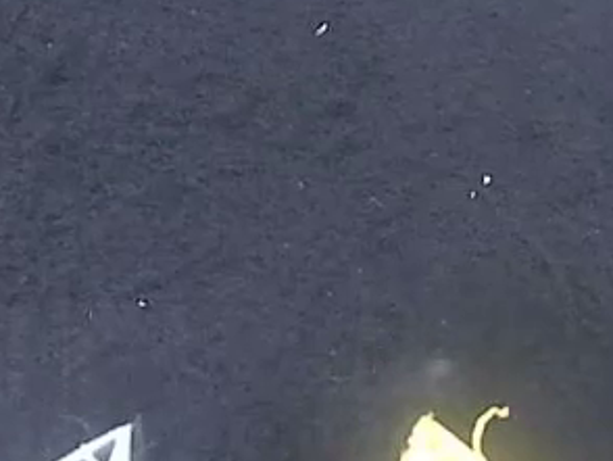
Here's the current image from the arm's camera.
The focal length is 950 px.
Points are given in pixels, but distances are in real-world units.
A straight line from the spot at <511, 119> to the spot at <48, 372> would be 13.6 cm long.
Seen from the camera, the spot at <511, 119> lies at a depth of 25.4 cm.
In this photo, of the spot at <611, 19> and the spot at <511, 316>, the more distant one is the spot at <611, 19>.
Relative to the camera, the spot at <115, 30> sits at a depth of 24.9 cm.
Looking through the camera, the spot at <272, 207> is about 22.4 cm away.
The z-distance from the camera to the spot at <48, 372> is 18.8 cm.
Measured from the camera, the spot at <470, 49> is 26.7 cm away.
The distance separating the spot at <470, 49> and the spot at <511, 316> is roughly 8.5 cm.
